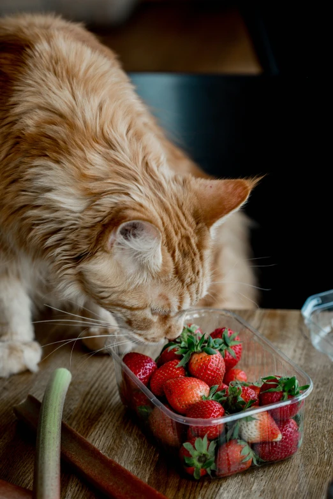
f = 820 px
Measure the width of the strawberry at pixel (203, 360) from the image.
Close to 3.0 cm.
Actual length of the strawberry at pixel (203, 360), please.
It's about 4.9 cm long.
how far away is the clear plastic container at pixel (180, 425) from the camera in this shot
66.4 cm from the camera.
